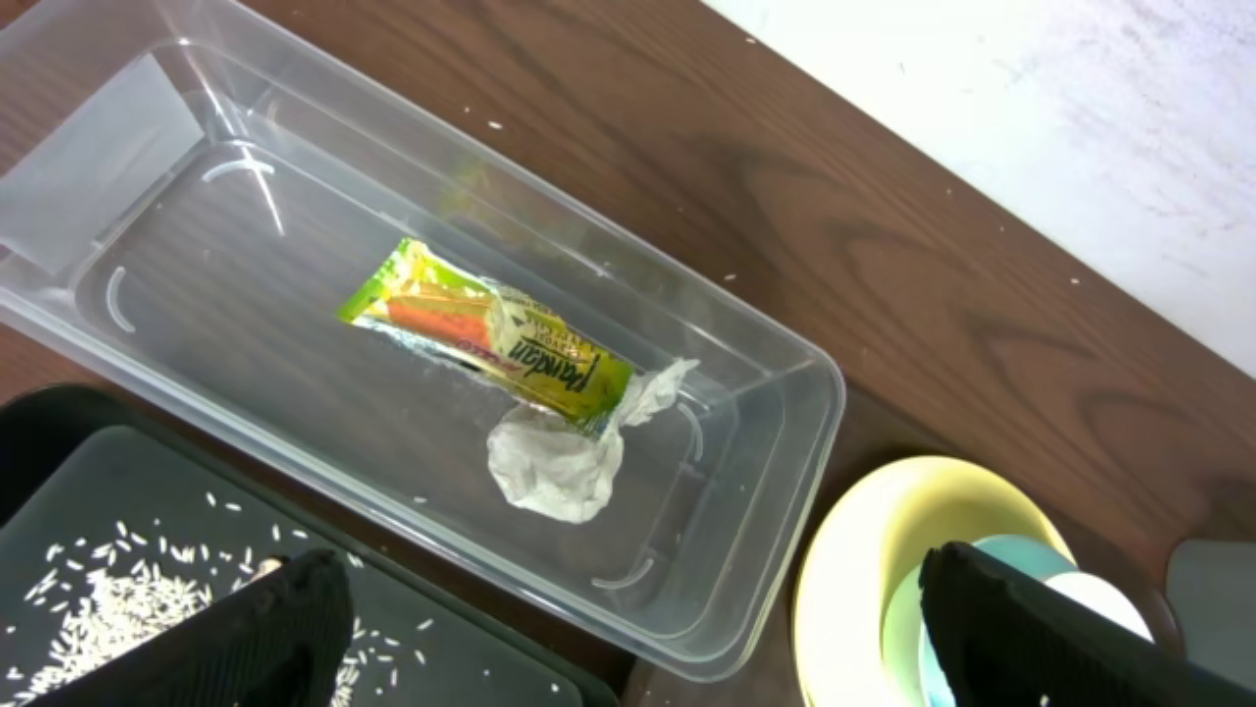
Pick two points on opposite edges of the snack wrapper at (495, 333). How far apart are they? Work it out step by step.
Physical size ~ 13.5 cm
Edges: (373, 276), (623, 394)
Size in pixels = sqrt((623 - 373)**2 + (394 - 276)**2) = 276 px
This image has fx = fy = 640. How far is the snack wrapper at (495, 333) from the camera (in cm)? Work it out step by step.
Depth = focal length * physical size / size in pixels = 640 * 13.5 / 276 = 31.3 cm
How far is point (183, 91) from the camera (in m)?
0.277
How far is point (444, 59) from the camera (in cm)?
37.0
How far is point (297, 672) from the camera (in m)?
0.084
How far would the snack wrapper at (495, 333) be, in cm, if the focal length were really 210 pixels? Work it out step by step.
Depth = focal length * physical size / size in pixels = 210 * 13.5 / 276 = 10.3 cm
